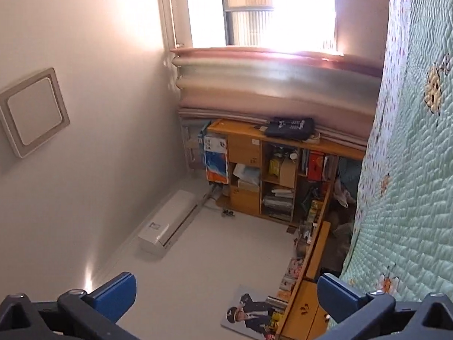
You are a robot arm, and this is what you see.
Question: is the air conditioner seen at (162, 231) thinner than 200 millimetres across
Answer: nope

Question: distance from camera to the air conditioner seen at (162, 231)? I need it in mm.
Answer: 2891 millimetres

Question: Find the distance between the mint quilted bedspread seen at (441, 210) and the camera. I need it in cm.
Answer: 24.1 centimetres

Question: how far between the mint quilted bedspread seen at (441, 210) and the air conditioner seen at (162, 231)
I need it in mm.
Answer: 2811 millimetres

